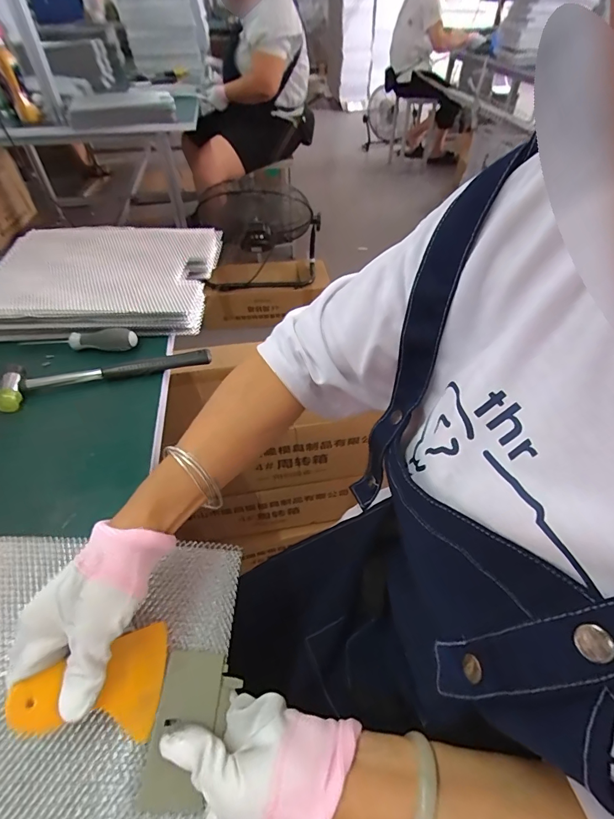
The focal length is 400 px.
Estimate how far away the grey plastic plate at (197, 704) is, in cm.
27.4
